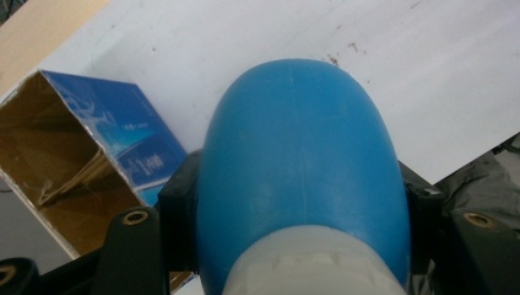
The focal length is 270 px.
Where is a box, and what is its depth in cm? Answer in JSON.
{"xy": [92, 121], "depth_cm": 25.7}
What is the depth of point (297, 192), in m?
0.067
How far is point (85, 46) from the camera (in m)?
0.399
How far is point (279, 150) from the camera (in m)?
0.072
